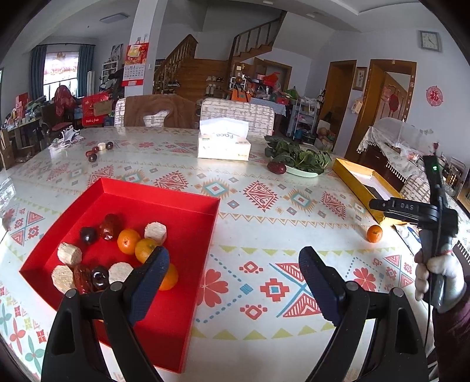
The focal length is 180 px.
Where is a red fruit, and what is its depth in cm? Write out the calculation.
Position in the image: (276, 167)
Endpoints: (267, 166), (286, 169)
Size in the image = sqrt((286 - 267)^2 + (169 - 166)^2) = 19 px
Physical size: about 5.0 cm
Distance from the camera = focal length * physical size / size in the image = 180 * 5.0 / 19 = 47.4 cm
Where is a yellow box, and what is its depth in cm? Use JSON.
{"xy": [343, 167], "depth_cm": 51.9}
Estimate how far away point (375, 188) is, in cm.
53.4
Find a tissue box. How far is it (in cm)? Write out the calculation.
Position in the image: (235, 147)
Endpoints: (197, 144), (250, 148)
Size in the image = sqrt((250 - 197)^2 + (148 - 144)^2) = 53 px
Physical size: about 14.0 cm
Distance from the camera = focal length * physical size / size in the image = 180 * 14.0 / 53 = 47.5 cm
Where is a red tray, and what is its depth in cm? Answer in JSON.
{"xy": [188, 215], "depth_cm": 28.1}
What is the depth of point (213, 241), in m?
0.250
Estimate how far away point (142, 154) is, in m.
0.451
